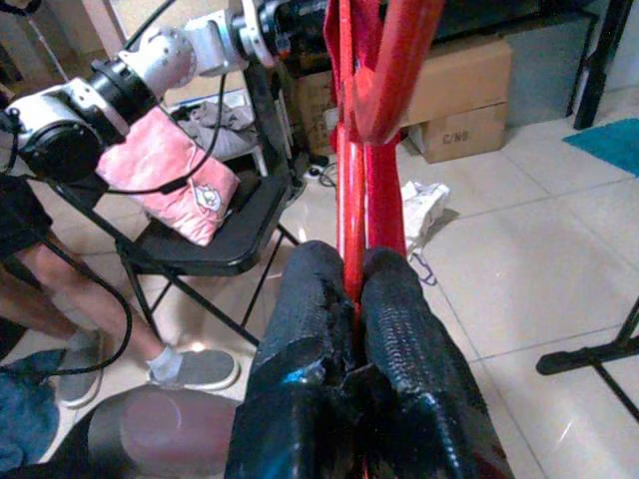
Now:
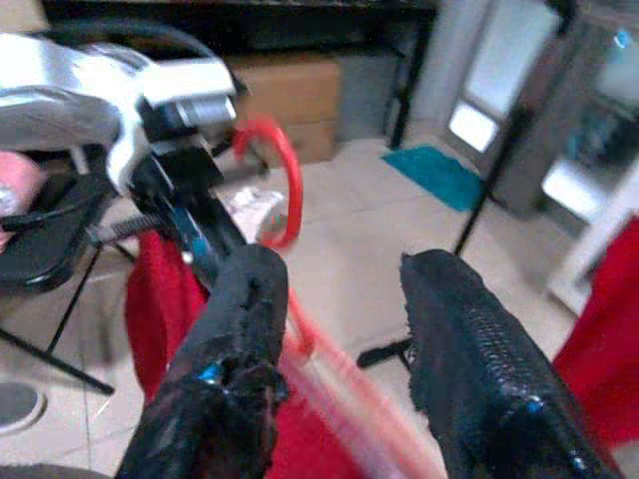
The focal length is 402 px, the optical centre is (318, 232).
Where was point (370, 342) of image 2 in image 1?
[554, 345]
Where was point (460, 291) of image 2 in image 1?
on the gripper
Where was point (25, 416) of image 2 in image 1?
[225, 378]
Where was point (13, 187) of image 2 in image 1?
[218, 188]
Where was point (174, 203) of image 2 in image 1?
moved
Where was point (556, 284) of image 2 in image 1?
out of view
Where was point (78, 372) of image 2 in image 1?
hidden
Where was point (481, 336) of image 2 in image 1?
on the gripper
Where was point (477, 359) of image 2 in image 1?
on the gripper
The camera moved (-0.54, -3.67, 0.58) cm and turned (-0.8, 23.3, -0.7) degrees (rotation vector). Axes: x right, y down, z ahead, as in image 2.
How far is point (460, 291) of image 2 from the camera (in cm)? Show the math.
Same point in image 1: it moves with the camera, so can't triangulate
Estimated depth ≈ 7.4 cm
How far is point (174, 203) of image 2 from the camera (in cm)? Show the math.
Same point in image 1: it moved, so can't triangulate
Estimated depth ≈ 23.6 cm
